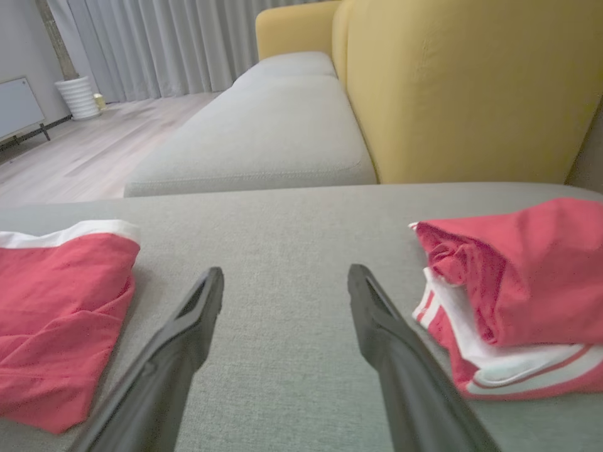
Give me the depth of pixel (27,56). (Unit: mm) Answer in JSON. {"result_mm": 2607}
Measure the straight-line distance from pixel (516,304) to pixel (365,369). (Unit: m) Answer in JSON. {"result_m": 0.102}
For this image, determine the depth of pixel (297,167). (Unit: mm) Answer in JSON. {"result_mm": 632}
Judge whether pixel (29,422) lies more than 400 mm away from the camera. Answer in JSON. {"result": false}
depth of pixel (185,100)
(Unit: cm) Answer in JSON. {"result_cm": 336.0}
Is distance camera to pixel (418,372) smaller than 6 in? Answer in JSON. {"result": true}
